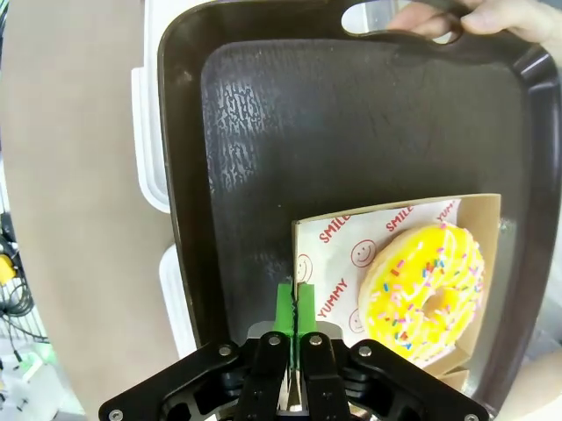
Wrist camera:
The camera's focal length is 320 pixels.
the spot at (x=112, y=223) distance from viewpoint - 15.1 in
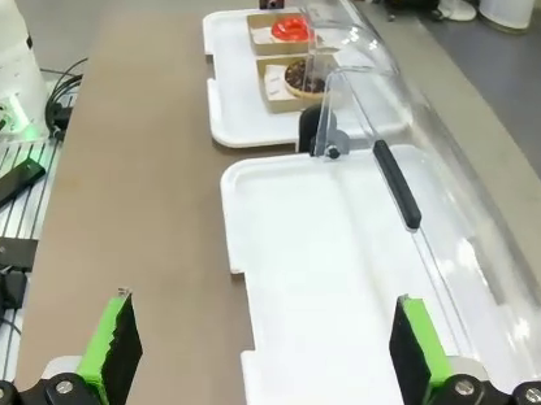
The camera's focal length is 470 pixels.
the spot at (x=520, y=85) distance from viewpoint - 93.9 in
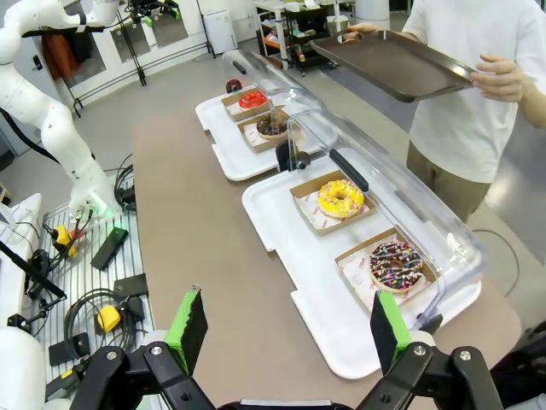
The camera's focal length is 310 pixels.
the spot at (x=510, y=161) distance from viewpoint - 69.8 in
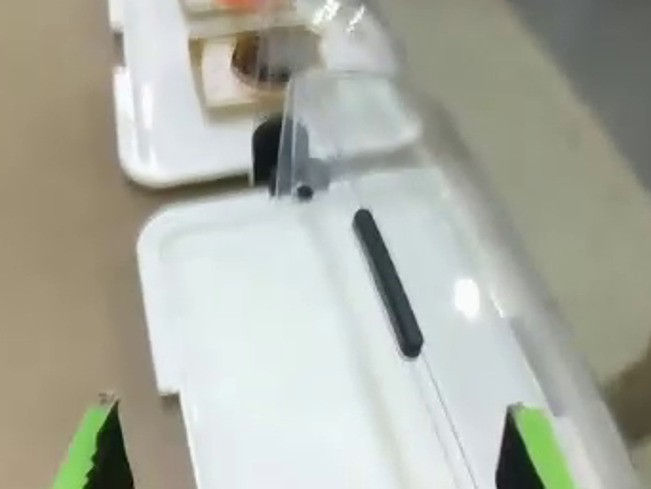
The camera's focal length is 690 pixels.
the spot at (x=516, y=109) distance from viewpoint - 83.2 in
